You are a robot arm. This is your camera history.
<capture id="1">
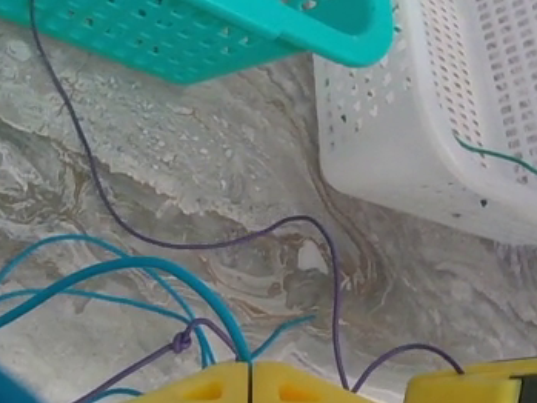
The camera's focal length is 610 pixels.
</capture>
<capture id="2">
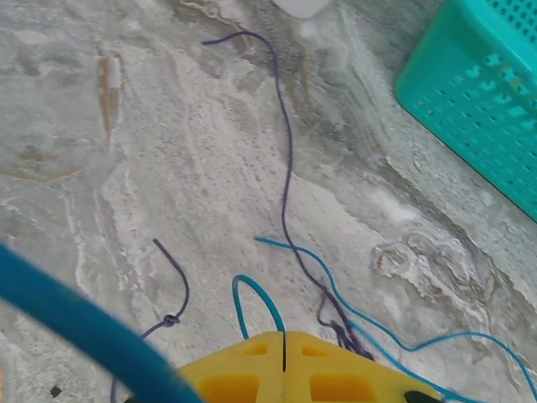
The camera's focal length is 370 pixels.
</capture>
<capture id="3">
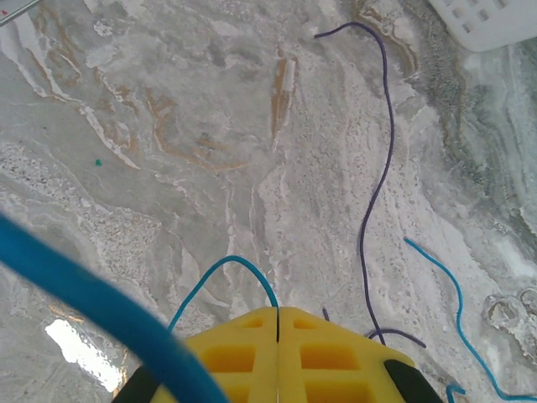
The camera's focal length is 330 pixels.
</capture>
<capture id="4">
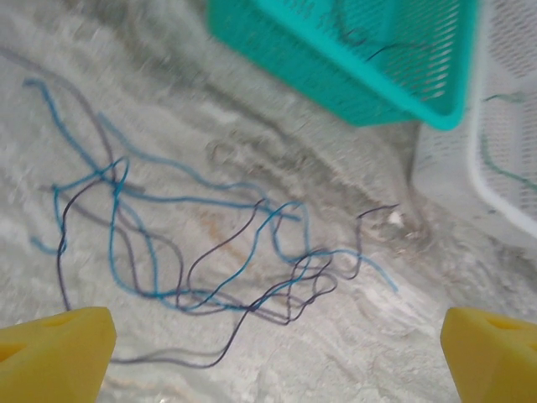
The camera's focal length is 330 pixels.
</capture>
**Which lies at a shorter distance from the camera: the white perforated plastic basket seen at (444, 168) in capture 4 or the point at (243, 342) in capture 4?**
Closer: the point at (243, 342) in capture 4

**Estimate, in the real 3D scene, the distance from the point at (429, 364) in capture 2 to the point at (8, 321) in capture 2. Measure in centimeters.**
roughly 23.0 cm

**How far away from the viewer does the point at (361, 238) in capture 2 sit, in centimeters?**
I'd estimate 23.1 cm.

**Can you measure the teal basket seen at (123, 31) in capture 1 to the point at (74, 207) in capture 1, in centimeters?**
I'd say 7.6 cm.

